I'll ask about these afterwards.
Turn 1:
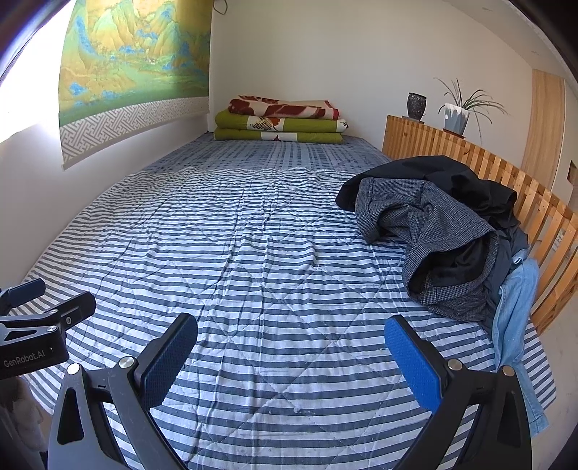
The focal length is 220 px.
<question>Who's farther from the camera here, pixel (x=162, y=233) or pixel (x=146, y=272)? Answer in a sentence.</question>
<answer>Between pixel (x=162, y=233) and pixel (x=146, y=272), the more distant from the lens is pixel (x=162, y=233).</answer>
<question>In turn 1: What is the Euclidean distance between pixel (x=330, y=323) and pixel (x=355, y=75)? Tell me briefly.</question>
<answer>Going straight from pixel (x=330, y=323) to pixel (x=355, y=75) covers 67.3 in.</answer>
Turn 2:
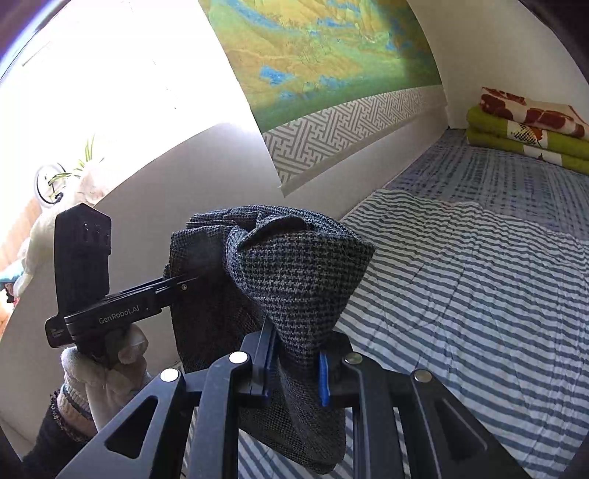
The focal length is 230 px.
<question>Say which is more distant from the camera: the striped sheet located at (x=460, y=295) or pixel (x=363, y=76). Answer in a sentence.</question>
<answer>Ranking the striped sheet located at (x=460, y=295) and pixel (x=363, y=76) by depth, the farther comes out as pixel (x=363, y=76).</answer>
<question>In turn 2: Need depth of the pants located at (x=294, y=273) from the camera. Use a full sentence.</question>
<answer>The distance from the camera to the pants located at (x=294, y=273) comes out to 3.4 in.</answer>
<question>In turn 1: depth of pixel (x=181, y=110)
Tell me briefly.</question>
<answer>The camera is separated from pixel (x=181, y=110) by 42.4 in.</answer>
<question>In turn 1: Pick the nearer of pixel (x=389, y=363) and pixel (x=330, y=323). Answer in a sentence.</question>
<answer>In the depth comparison of pixel (x=389, y=363) and pixel (x=330, y=323), the closer one is pixel (x=389, y=363).</answer>
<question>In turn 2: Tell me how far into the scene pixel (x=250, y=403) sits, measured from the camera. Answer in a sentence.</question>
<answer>Relative to the camera, pixel (x=250, y=403) sits at a depth of 2.6 in.</answer>
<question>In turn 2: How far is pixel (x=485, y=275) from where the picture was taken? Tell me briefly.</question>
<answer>The camera sees pixel (x=485, y=275) at a depth of 13.5 in.</answer>
